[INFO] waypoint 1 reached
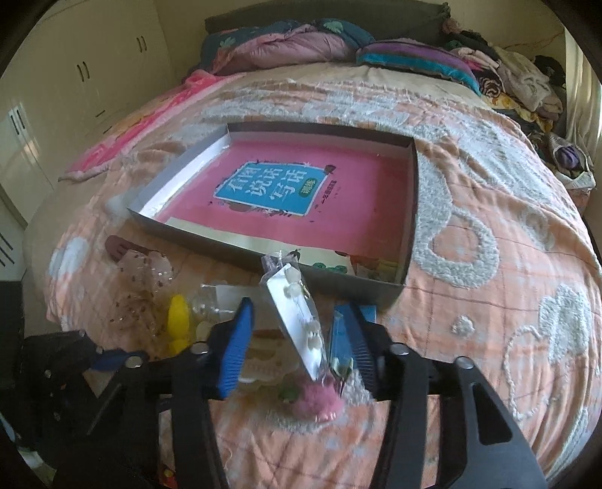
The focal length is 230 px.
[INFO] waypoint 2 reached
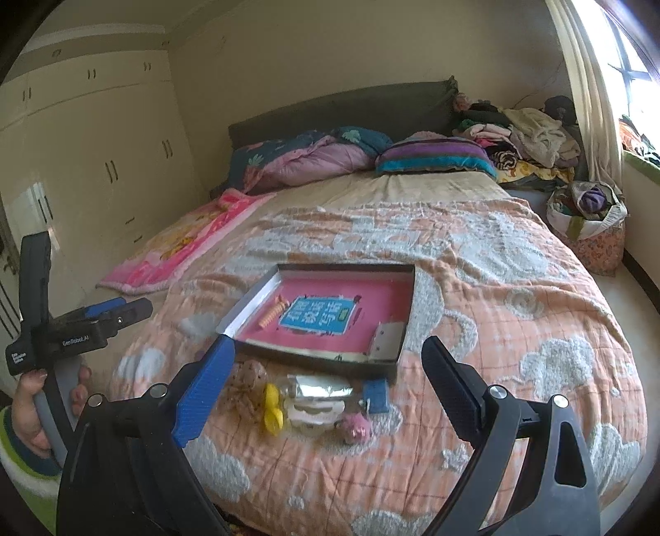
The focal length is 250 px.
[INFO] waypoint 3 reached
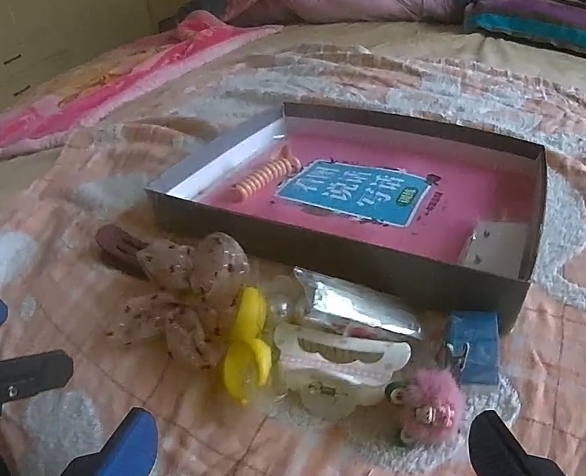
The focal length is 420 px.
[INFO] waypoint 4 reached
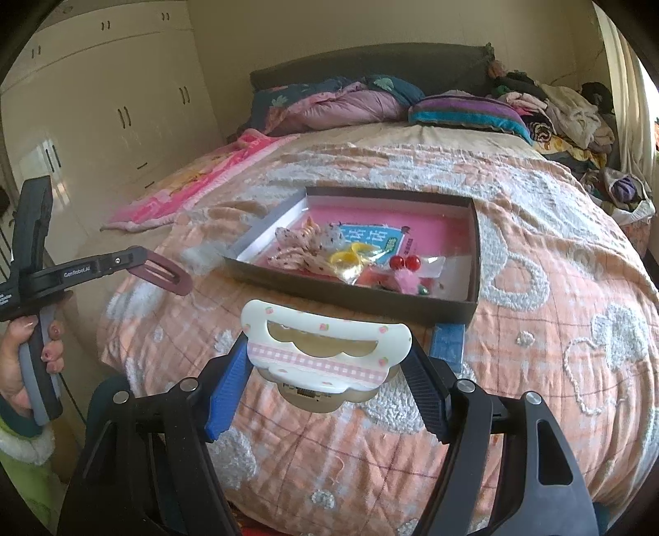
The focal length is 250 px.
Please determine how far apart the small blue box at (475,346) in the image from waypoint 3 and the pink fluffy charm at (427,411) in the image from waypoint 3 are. Around 5.1 centimeters
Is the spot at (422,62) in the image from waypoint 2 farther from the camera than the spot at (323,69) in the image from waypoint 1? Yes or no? Yes
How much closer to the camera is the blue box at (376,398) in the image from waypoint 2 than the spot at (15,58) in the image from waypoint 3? 158.8 centimeters
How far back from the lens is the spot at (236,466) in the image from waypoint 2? Around 23.3 centimeters
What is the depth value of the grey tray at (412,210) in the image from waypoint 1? Around 17.7 centimeters
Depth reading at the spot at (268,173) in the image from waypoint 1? Around 27.7 centimeters
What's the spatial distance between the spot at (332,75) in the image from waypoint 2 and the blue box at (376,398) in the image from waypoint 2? Around 245.1 centimeters
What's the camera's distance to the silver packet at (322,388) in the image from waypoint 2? Around 28.3 centimeters
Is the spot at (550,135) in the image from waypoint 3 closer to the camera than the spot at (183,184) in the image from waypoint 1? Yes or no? No
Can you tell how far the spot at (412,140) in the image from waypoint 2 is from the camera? Around 120.0 centimeters
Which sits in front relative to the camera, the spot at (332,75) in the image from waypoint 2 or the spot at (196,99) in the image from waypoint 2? The spot at (332,75) in the image from waypoint 2
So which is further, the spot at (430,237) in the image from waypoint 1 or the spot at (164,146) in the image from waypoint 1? The spot at (164,146) in the image from waypoint 1
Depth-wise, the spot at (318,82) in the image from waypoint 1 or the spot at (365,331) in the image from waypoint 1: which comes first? The spot at (365,331) in the image from waypoint 1
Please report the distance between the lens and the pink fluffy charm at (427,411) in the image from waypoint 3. Around 17.7 centimeters
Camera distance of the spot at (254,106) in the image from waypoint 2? Around 209.4 centimeters
